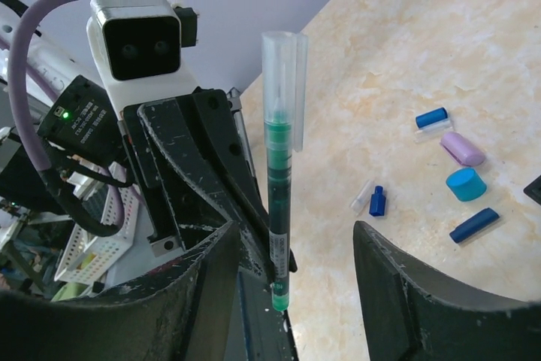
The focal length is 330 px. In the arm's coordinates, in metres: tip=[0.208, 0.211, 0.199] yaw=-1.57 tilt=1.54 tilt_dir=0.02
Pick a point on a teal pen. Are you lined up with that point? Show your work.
Teal pen: at (285, 45)
Spot straight below the gripper: (444, 319)
Offset right in the image ~ 0.044 m, after correcting for the viewing angle (in raw pixels, the point is left of the landing spot)
Offset up in the image ~ 0.026 m
Image right, in the arm's axes = (cos(yaw), sin(yaw)) = (cos(-1.57), sin(-1.57)) = (0.001, -1.000)
Image up, in the arm's axes = (-sin(yaw), cos(yaw)) = (1.000, 0.001)
Move = offset right * image right + offset up * image up = 0.044 * (0.001, -1.000) + 0.026 * (1.000, 0.001) = (0.026, -0.044) m
Goal = tip + move = (0.208, 0.211) + (0.026, -0.044) = (0.234, 0.167) m
Length of the move = sqrt(0.026**2 + (-0.044)**2) = 0.051 m
Lined up (within 0.02 m)? 0.051 >= 0.02, so no
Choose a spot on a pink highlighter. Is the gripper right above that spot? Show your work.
Pink highlighter: at (463, 152)
Spot straight below the gripper: (444, 319)
Offset right in the image ~ 0.063 m
Offset up in the image ~ 0.132 m
Image right, in the arm's axes = (cos(yaw), sin(yaw)) = (cos(-1.57), sin(-1.57)) = (0.001, -1.000)
Image up, in the arm's axes = (-sin(yaw), cos(yaw)) = (1.000, 0.001)
Move = offset right * image right + offset up * image up = 0.063 * (0.001, -1.000) + 0.132 * (1.000, 0.001) = (0.132, -0.063) m
Goal = tip + move = (0.208, 0.211) + (0.132, -0.063) = (0.340, 0.148) m
Length of the move = sqrt(0.132**2 + (-0.063)**2) = 0.146 m
Lined up (within 0.02 m)? 0.146 >= 0.02, so no
